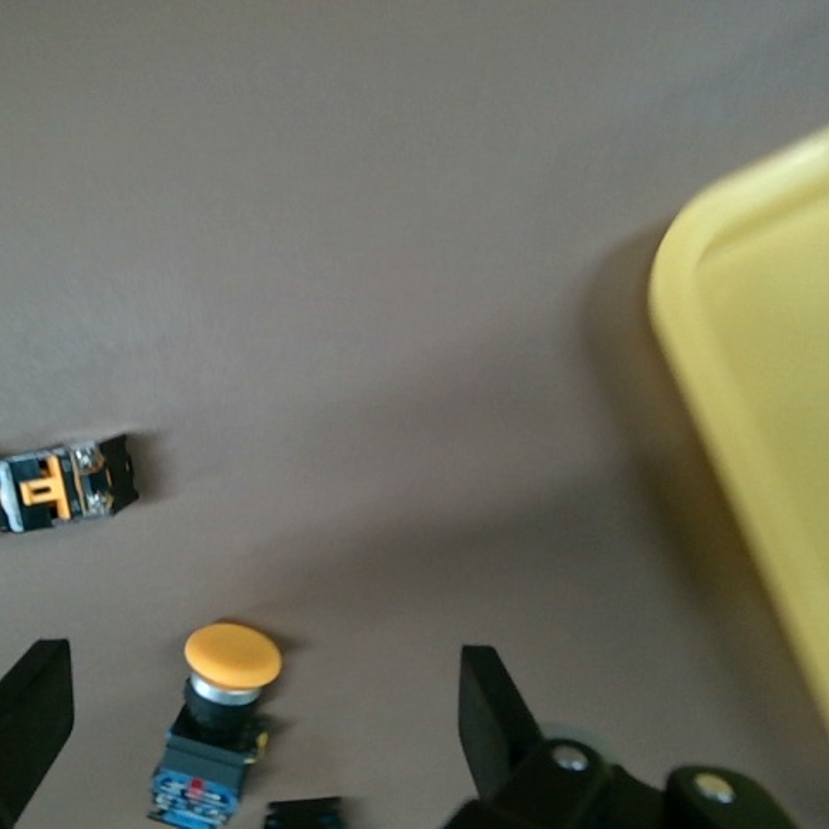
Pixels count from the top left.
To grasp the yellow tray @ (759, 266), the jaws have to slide right.
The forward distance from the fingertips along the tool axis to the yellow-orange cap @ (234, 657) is 10 cm.
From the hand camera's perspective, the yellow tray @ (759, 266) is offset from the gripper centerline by 11 cm up.
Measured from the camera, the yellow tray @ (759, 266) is 26 cm away.
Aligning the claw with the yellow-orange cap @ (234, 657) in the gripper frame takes 2 cm left and 5 cm down.
